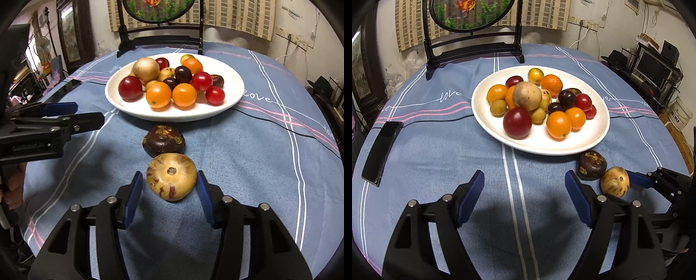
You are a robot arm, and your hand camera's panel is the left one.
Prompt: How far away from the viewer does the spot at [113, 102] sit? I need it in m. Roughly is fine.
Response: ~0.17 meters

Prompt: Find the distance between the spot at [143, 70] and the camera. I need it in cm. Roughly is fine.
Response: ~19 centimeters

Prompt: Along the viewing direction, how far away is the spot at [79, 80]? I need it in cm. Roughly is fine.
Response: ~33 centimeters

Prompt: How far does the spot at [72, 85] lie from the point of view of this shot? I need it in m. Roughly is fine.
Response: ~0.31 meters

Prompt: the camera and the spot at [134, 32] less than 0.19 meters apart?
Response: no

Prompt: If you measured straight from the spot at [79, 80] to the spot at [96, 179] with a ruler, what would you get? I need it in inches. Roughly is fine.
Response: ~15 inches

